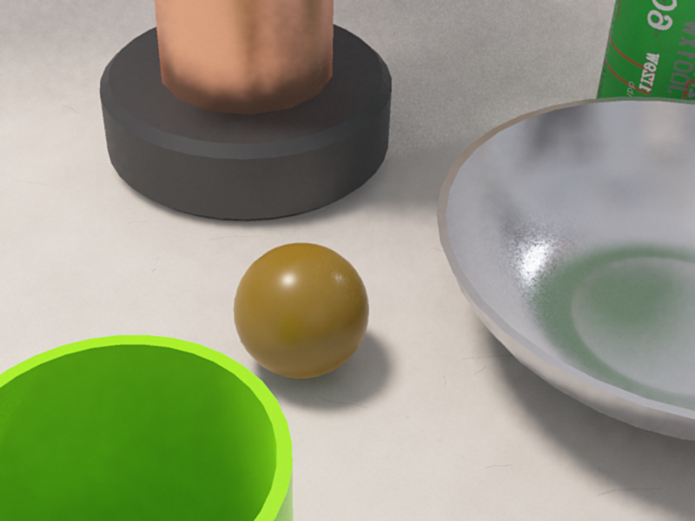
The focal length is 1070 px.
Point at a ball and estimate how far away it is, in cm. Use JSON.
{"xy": [301, 310], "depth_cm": 31.6}
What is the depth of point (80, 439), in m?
0.240
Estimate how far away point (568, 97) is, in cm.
48.7
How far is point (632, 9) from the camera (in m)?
0.417
